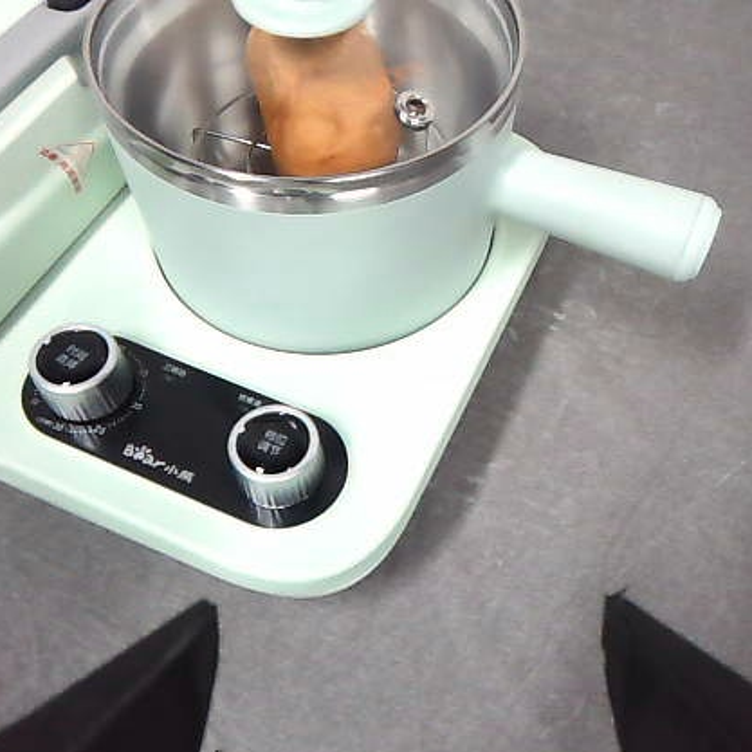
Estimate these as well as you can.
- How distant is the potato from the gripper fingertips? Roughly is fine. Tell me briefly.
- Measured at the fingertips, my distance to the potato is 23 centimetres.
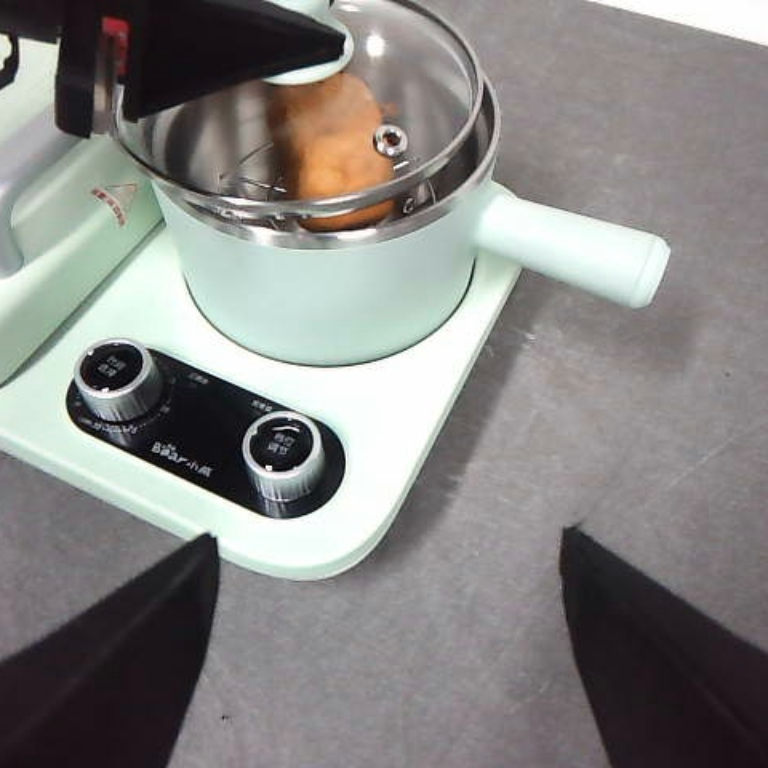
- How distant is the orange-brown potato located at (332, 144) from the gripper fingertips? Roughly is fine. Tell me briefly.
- Measured at the fingertips, my distance to the orange-brown potato located at (332, 144) is 23 centimetres.
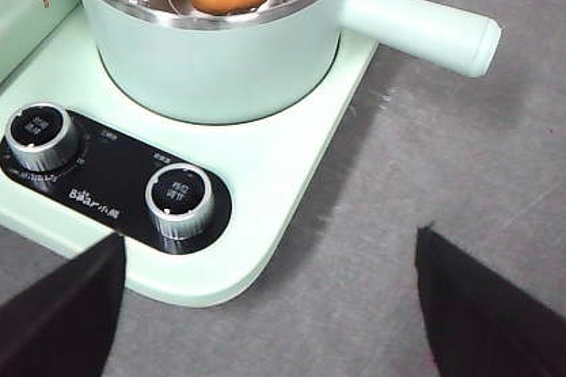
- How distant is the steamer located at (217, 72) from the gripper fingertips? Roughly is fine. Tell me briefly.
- Measured at the fingertips, my distance to the steamer located at (217, 72) is 20 centimetres.
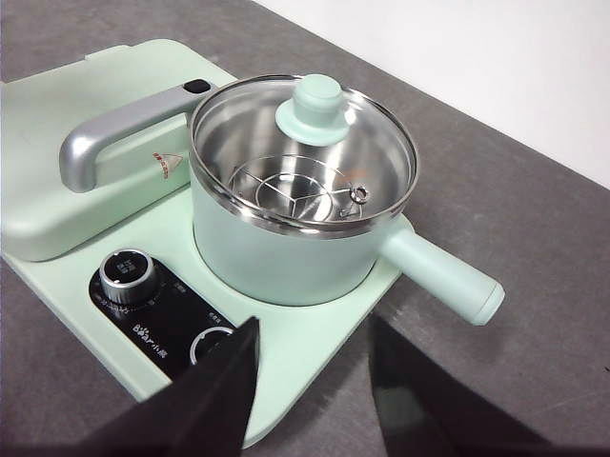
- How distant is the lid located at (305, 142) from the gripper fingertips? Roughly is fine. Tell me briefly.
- Measured at the fingertips, my distance to the lid located at (305, 142) is 17 centimetres.
